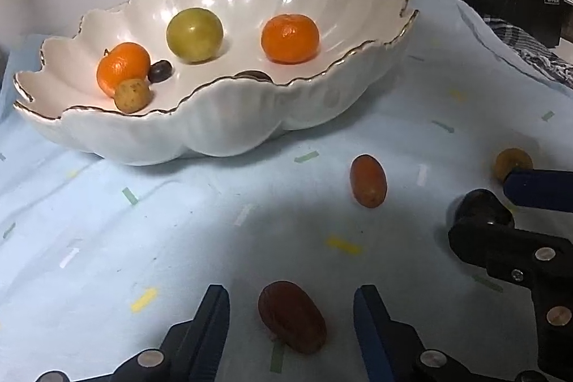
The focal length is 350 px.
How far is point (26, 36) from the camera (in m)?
0.26
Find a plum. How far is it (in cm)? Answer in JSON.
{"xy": [485, 207], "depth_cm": 13.8}
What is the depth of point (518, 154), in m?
0.16
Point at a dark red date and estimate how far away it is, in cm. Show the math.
Position in the image: (293, 317)
Opposite edges: (271, 334), (314, 302)
Span in the image = sqrt((314 - 271)^2 + (334 - 302)^2) = 54 px
Physical span: about 2.0 cm
Depth = focal length * physical span / span in the image = 350 * 2.0 / 54 = 13.0 cm
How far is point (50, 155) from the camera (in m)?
0.22
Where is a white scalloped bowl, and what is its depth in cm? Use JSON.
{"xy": [232, 115], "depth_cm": 13.3}
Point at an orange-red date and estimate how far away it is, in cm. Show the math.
Position in the image: (366, 180)
Opposite edges: (349, 181), (387, 181)
Span in the image = 387 - 349 = 38 px
Physical span: about 1.9 cm
Depth = focal length * physical span / span in the image = 350 * 1.9 / 38 = 17.5 cm
